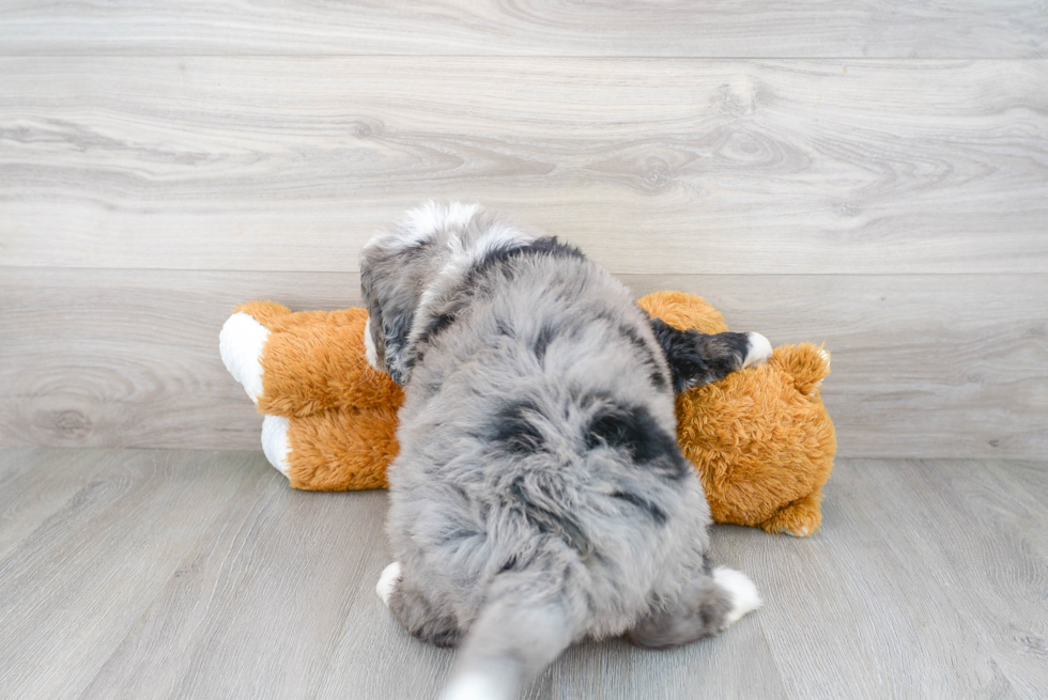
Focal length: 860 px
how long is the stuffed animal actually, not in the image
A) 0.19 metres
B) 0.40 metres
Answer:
B
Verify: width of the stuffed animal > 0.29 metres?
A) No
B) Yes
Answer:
A
